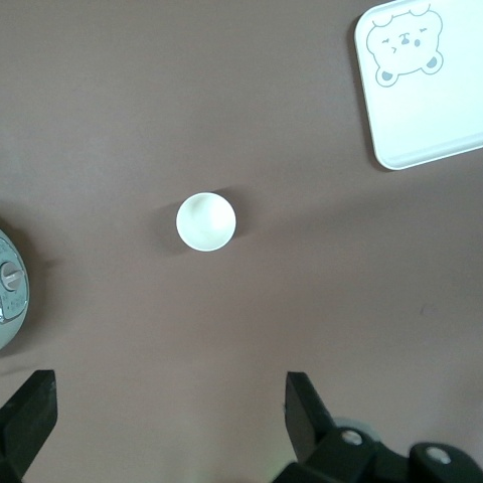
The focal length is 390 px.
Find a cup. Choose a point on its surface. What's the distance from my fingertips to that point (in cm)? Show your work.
Where the fingertips would meet: pixel (170, 393), depth ≈ 16.4 cm
Cup: pixel (206, 221), depth ≈ 58.8 cm
Ahead = object depth - fingertip depth = 58.8 - 16.4 = 42.4 cm
Right of the fingertips ≈ 2.7 cm
Down from the fingertips ≈ -9.8 cm
Straight-line distance = sqrt(ahead^2 + right^2 + down^2) = sqrt(42.4^2 + 2.7^2 + (-9.8)^2) = 43.6 cm
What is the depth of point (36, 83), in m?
0.554
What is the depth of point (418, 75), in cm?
54.0
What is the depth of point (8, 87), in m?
0.556
